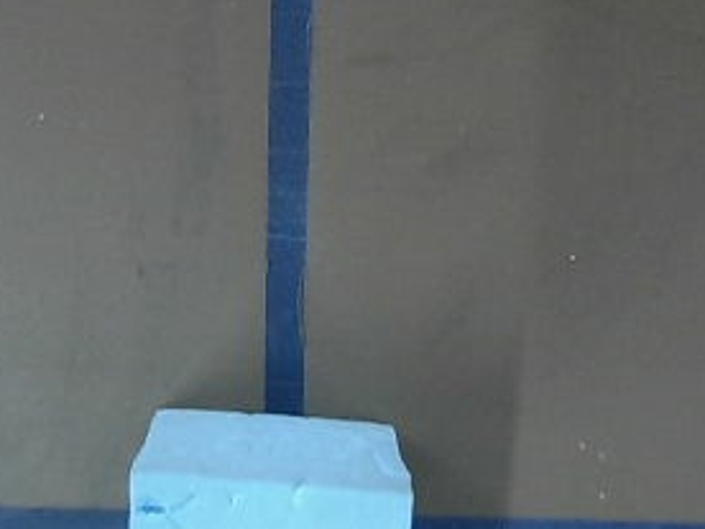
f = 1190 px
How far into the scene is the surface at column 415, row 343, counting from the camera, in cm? 30.1 centimetres
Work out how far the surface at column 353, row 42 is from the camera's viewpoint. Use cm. 29.1 centimetres
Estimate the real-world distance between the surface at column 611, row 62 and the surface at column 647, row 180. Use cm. 3.0 centimetres
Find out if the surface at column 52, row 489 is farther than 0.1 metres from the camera yes
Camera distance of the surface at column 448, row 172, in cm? 29.6 centimetres
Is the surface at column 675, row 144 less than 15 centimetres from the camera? no
